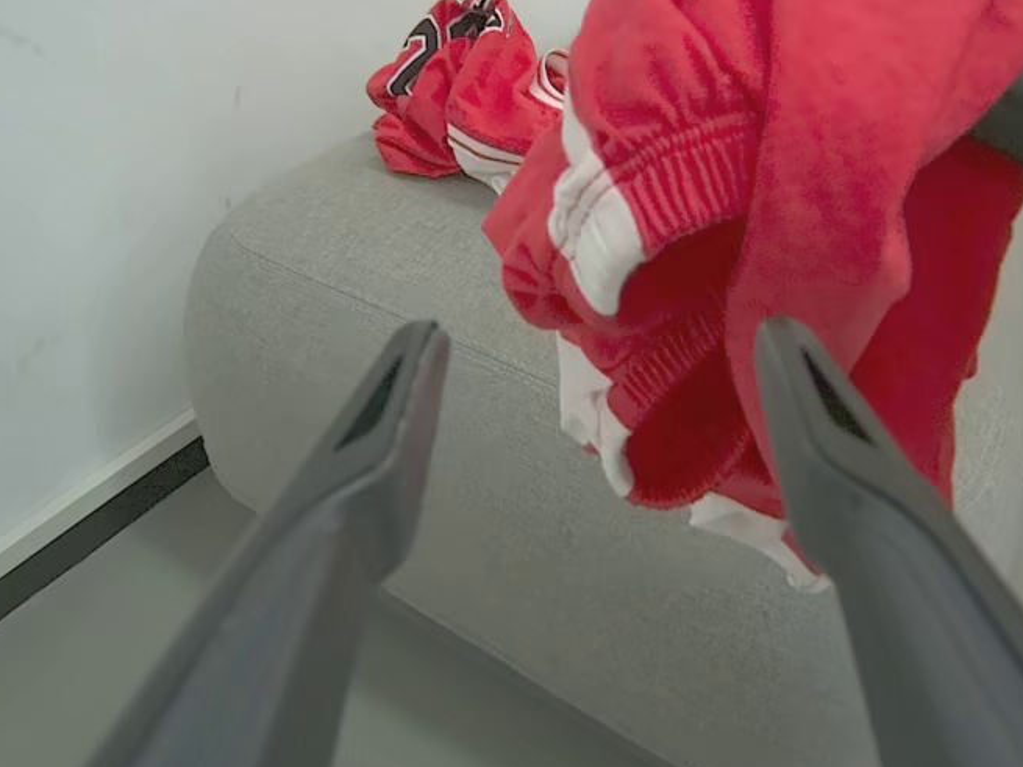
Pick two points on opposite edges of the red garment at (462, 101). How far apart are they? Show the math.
True span ≈ 13.2 cm
Edges: (403, 172), (523, 30)
Span in the image = sqrt((523 - 403)^2 + (172 - 30)^2) = 186 px
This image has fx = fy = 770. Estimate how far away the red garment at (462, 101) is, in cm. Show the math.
Distance = focal length * true span / span in the image = 770 * 13.2 / 186 = 54.6 cm
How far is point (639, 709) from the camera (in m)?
0.455
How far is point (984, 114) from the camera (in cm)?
15.4
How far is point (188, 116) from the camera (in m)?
0.620
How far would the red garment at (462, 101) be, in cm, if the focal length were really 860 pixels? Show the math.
Distance = focal length * true span / span in the image = 860 * 13.2 / 186 = 61.0 cm
